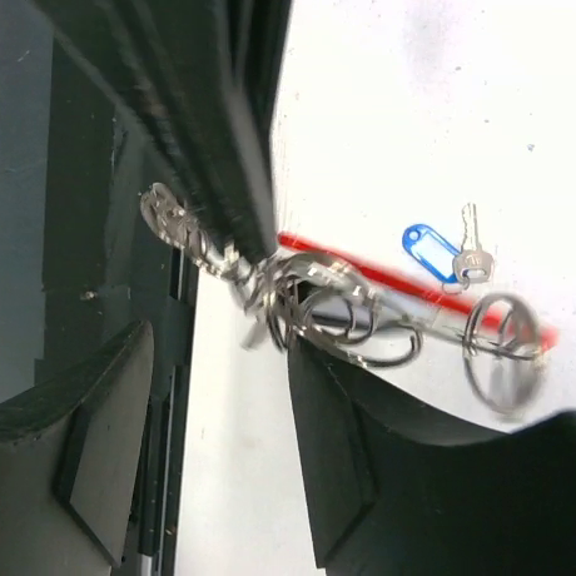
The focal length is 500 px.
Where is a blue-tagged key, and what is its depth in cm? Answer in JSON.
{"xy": [427, 247], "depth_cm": 33.4}
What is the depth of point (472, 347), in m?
0.330
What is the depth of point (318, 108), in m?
0.356
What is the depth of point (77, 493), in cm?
7.5
